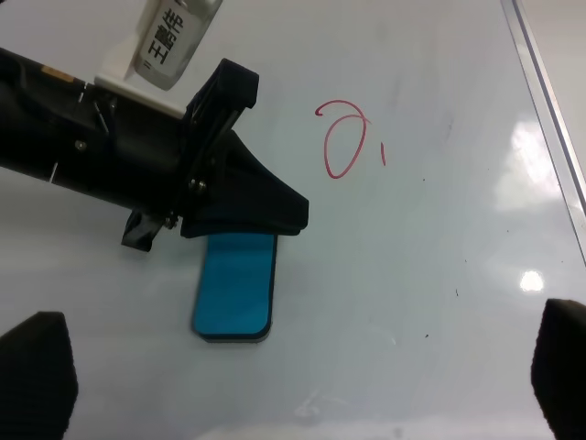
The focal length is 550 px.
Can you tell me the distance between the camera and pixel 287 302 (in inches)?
14.87

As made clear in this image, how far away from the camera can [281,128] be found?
1.564 feet

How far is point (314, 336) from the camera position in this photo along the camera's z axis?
1.183 feet

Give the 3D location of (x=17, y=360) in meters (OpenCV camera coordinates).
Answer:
(-0.047, 0.024, 0.097)

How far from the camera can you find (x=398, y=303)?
366mm

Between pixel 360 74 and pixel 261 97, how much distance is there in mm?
92

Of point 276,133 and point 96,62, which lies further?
point 96,62

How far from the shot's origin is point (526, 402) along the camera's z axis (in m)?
0.319

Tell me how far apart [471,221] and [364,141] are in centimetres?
11.2

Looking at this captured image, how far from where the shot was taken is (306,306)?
0.374 metres

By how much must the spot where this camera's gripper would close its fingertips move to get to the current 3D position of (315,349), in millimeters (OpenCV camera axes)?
(11, 50, 235)

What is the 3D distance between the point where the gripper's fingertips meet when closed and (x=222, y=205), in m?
0.179

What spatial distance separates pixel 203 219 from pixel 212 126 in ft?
0.214

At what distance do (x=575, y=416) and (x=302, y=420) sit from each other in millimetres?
241

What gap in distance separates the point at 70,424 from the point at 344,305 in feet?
0.620

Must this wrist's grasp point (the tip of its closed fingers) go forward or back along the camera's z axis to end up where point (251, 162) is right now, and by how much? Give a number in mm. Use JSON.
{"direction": "forward", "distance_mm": 182}

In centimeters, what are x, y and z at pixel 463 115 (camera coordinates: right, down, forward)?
(14.3, -8.9, 45.8)

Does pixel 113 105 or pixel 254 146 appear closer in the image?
pixel 113 105

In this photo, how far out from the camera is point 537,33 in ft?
1.649

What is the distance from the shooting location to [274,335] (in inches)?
14.36

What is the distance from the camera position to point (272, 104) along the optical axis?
0.497 m

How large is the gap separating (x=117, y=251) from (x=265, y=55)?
24.2 cm

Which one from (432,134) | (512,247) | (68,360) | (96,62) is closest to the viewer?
(68,360)

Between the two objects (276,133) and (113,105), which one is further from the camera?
(276,133)

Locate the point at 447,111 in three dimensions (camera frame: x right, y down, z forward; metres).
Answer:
(0.130, -0.093, 0.462)

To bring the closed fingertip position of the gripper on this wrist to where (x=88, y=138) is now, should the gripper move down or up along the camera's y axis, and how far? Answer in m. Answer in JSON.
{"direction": "up", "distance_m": 0.070}

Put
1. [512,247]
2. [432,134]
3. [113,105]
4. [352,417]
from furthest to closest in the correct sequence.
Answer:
[432,134] > [512,247] > [352,417] > [113,105]
